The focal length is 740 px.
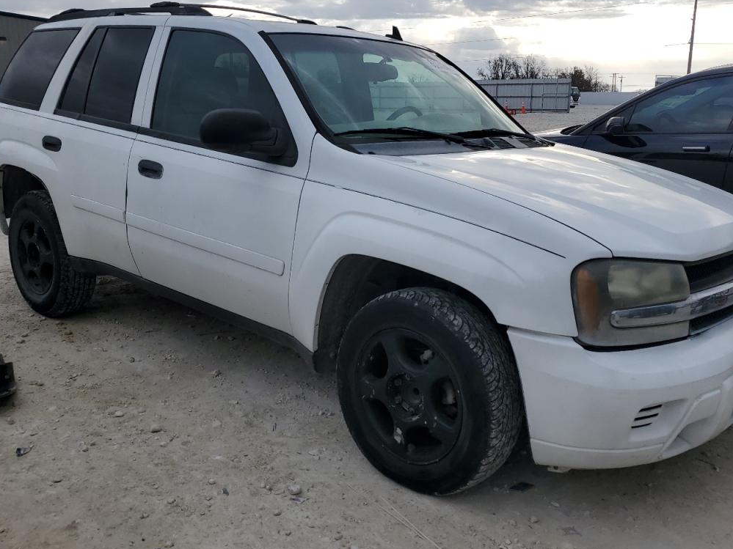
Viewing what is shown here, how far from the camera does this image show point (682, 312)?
2428 millimetres

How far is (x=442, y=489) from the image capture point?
2.72 meters

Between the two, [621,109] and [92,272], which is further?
[621,109]

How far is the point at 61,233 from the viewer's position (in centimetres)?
432

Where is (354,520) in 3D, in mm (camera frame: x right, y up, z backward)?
(-43, -884, -2686)

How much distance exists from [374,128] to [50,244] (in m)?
2.30

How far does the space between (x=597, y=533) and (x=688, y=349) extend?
743 mm

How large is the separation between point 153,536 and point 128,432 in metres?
0.82

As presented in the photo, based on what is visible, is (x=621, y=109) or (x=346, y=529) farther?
(x=621, y=109)

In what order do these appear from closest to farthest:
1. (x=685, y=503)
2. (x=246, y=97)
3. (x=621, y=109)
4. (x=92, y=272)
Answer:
(x=685, y=503) < (x=246, y=97) < (x=92, y=272) < (x=621, y=109)

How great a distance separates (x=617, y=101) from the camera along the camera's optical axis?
55687 mm

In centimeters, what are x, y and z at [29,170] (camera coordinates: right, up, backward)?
(-202, 62, -437)

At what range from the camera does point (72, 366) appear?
157 inches

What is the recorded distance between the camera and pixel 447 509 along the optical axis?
275cm

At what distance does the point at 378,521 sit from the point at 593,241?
4.09 feet

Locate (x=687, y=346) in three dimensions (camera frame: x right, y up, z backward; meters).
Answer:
(1.05, -0.23, -2.43)

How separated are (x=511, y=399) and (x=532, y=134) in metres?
1.99

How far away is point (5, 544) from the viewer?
98.1 inches

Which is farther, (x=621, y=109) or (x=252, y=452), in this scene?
(x=621, y=109)

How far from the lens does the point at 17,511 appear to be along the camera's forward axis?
2675mm

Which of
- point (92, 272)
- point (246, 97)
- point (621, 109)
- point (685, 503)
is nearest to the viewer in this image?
point (685, 503)

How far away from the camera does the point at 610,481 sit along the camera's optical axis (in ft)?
9.73

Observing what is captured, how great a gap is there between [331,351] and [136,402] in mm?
1091
